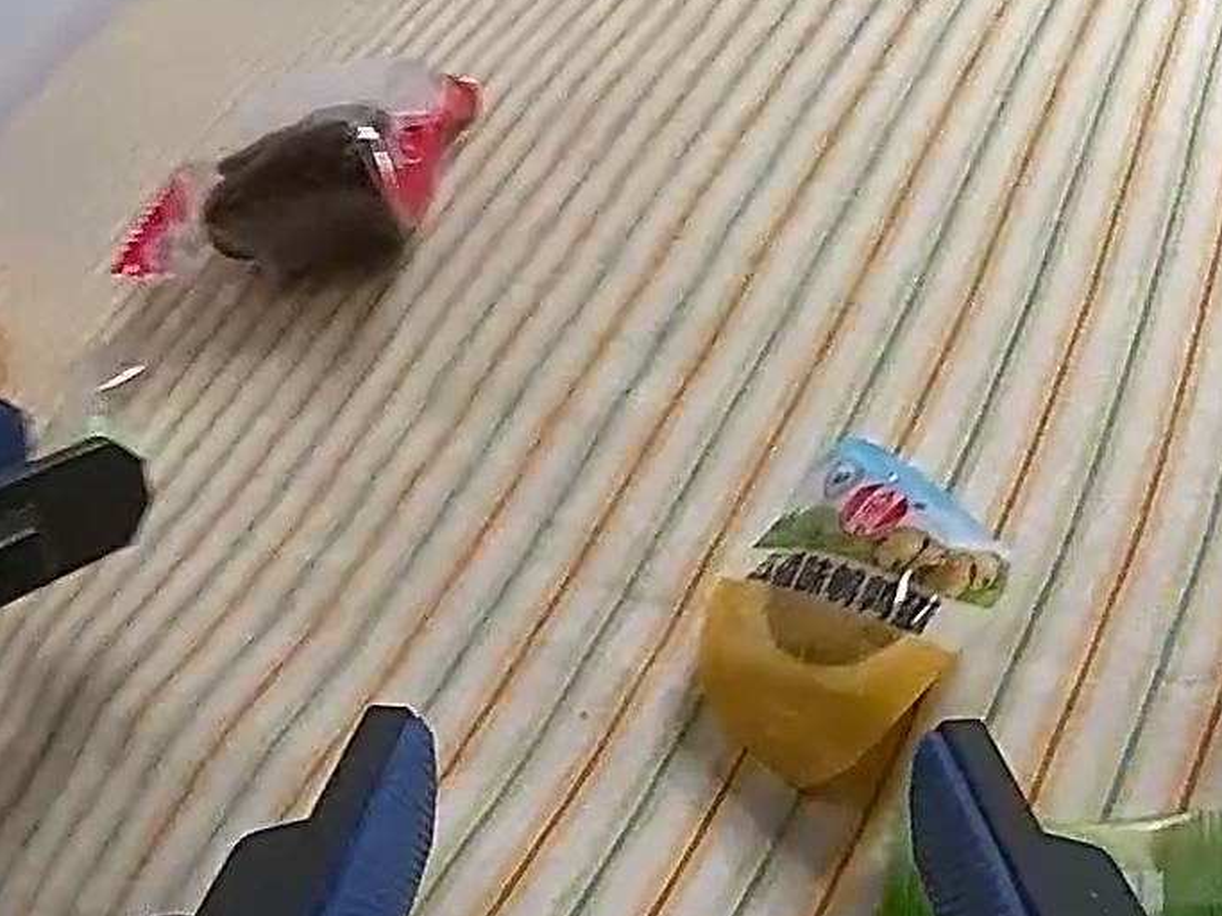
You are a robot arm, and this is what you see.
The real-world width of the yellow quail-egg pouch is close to 0.042 meters.
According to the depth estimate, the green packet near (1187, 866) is 0.115 meters from the camera.
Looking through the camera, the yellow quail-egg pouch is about 0.133 meters away.
